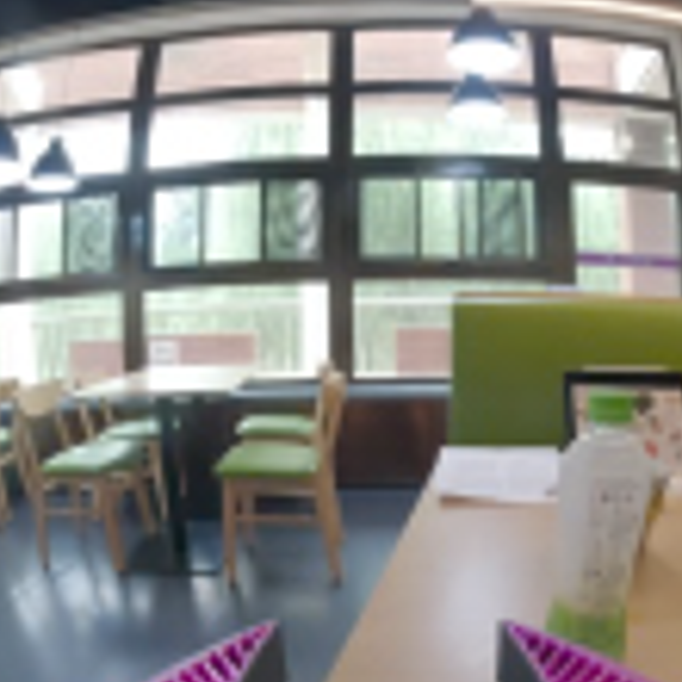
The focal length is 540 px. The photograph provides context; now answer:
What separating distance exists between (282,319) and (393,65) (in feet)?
6.16

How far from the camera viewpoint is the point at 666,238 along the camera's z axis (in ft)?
10.13

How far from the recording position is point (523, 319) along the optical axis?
1.44m

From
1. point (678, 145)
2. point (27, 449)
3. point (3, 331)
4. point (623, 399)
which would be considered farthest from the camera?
point (3, 331)

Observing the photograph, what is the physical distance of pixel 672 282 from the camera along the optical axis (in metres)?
3.09

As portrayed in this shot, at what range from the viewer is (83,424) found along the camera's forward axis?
2.92 m

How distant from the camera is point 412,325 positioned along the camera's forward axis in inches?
135.56

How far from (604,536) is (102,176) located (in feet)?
12.18

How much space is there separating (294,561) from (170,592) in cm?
57.2

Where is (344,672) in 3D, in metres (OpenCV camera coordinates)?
(-0.003, 0.224, 0.321)

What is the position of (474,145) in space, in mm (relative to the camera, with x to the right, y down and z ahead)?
(823, -1289, 3291)

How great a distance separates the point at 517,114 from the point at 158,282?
8.432 feet

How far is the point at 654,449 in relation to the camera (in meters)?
0.78

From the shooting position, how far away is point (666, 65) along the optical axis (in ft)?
9.61

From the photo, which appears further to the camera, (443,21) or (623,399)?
(443,21)

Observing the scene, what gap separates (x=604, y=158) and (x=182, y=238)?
2783 mm

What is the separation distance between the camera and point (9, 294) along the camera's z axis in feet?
10.59

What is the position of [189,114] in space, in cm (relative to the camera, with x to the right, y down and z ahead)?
(-105.3, -156.5, 337.9)

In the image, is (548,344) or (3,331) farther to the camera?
(3,331)

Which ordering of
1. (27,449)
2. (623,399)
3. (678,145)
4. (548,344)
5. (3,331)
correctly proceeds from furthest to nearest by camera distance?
(3,331)
(678,145)
(27,449)
(548,344)
(623,399)

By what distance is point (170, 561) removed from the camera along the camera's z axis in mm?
2197

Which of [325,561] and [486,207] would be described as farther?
[486,207]

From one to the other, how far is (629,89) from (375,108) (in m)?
1.76
